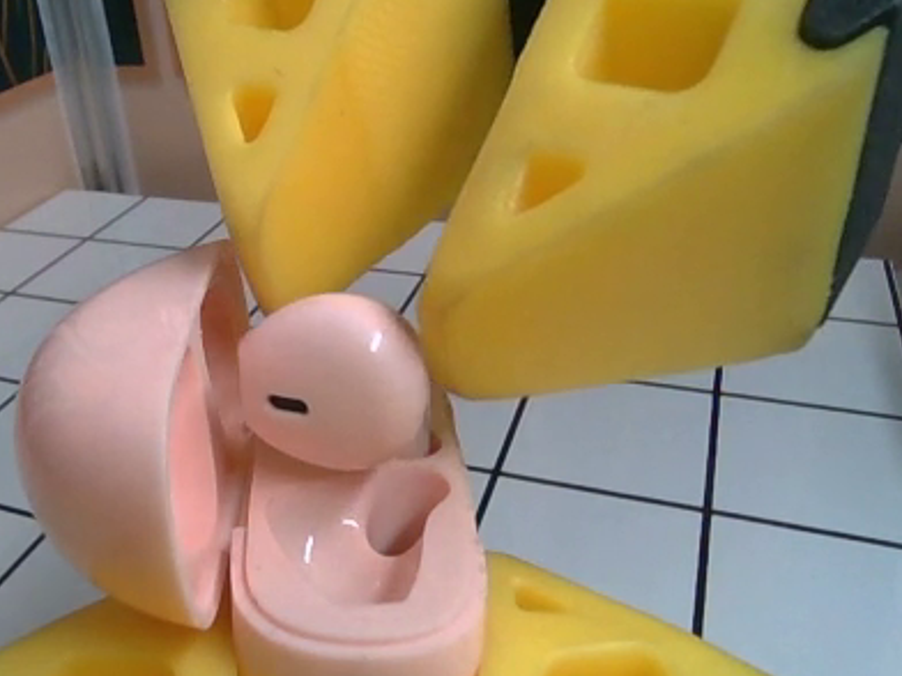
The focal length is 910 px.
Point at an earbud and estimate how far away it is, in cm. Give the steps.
Position in the image: (327, 378)
Endpoints: (240, 381), (429, 381)
Size in pixels = 429 - 240 = 189 px
Physical size: about 1.6 cm
Depth = focal length * physical size / size in pixels = 910 * 1.6 / 189 = 7.7 cm
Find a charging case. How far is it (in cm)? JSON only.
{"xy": [355, 605], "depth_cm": 7.0}
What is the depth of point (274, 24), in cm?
9.7
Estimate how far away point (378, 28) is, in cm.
8.9
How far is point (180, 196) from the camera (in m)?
0.921
